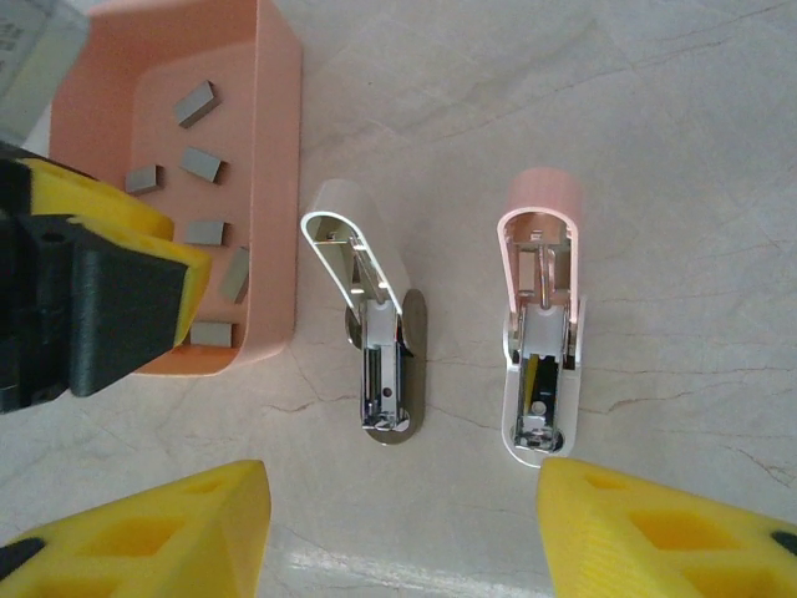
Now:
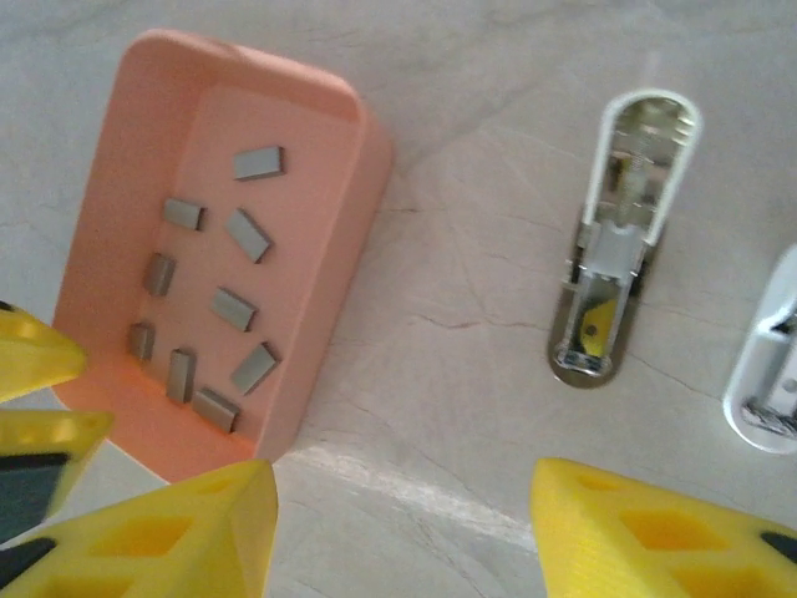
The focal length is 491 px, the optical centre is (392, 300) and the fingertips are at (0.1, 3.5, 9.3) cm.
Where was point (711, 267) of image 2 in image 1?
[471, 319]
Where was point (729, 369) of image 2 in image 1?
[501, 403]
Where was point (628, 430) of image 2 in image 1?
[443, 473]
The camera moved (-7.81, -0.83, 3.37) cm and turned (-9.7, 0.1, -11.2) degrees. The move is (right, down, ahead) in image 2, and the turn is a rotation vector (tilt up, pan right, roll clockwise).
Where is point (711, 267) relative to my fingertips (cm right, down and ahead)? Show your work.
In image 1: (471, 319)
Lens distortion: small
With the camera's turn undone = (471, 319) rotated by (9.7, -0.1, 11.2) degrees = (473, 251)
Shift in x = 473 - 711 = -238 px
Pixels from centre = 473 - 392 = 81 px
Depth = (focal length × move right - pixels from centre × move ahead) / shift = (491 × (-7.81) - 81 × 3.37) / (-238) = (-3834.71 - 272.97) / (-238) = -4107.68 / (-238) = 17.3 cm
Right of the camera = (x - centre x) × depth / focal length = (711 - 392) × 17.3 / 491 = 11.2 cm
Down from the camera = (y - centre y) × depth / focal length = (267 - 300) × 17.3 / 491 = -1.2 cm
From the fingertips = (right, down, depth) - fingertips = (11.2, -1.2, 17.3) - (0.1, 3.5, 9.3) = (11.1, -4.7, 8.0) cm
Would the fingertips close on that exact spot? no
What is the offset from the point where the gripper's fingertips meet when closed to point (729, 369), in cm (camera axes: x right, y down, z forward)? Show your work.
In image 1: (501, 403)
Lens distortion: small
With the camera's turn undone = (501, 403) rotated by (9.7, -0.1, 11.2) degrees = (484, 337)
Shift in x = 484 - 729 = -245 px
Pixels from centre = 484 - 392 = 92 px
Depth = (focal length × move right - pixels from centre × move ahead) / shift = (491 × (-7.81) - 92 × 3.37) / (-245) = (-3834.71 - 310.04) / (-245) = -4144.75 / (-245) = 16.9 cm
Right of the camera = (x - centre x) × depth / focal length = (729 - 392) × 16.9 / 491 = 11.6 cm
Down from the camera = (y - centre y) × depth / focal length = (369 - 300) × 16.9 / 491 = 2.4 cm
From the fingertips = (right, down, depth) - fingertips = (11.6, 2.4, 16.9) - (0.1, 3.5, 9.3) = (11.5, -1.1, 7.6) cm
Would the fingertips close on that exact spot? no
